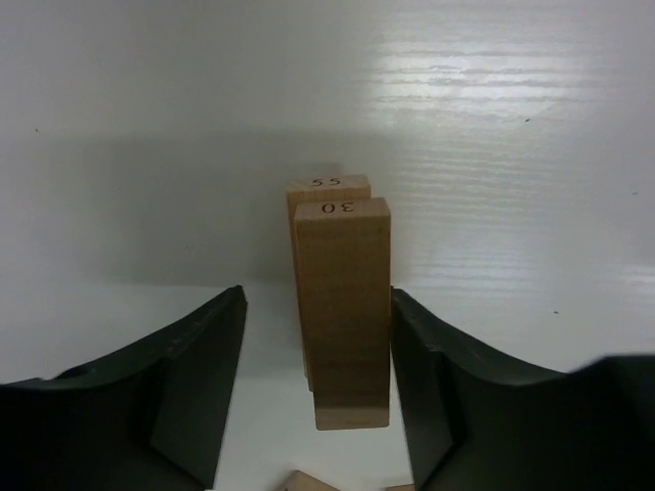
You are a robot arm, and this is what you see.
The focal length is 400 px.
I need the width of the wood block seen at (342, 235). (in millimeters)
My estimate is 24 mm.
